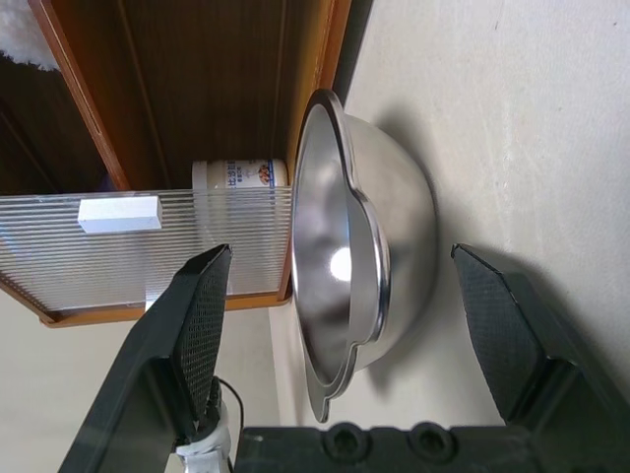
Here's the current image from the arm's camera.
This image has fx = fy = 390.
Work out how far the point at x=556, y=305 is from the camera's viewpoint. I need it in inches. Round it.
4 inches.
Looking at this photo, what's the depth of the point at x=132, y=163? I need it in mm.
336 millimeters.
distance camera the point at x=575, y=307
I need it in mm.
91 millimeters.
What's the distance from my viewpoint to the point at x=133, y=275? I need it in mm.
356 millimeters.
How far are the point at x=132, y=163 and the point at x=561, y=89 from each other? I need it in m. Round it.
0.33 meters.
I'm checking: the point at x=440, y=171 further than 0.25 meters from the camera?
Nope.
